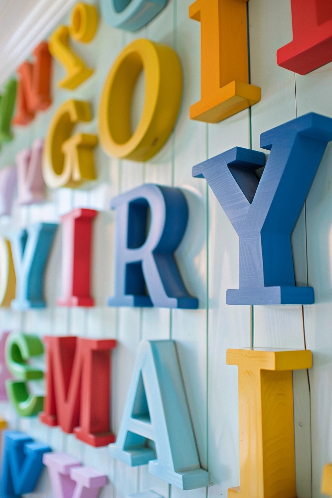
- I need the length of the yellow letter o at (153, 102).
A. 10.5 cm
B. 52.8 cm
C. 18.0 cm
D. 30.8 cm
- C.
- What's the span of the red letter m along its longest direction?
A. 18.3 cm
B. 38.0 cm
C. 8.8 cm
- A.
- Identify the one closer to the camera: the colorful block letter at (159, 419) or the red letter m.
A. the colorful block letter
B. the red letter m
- A.
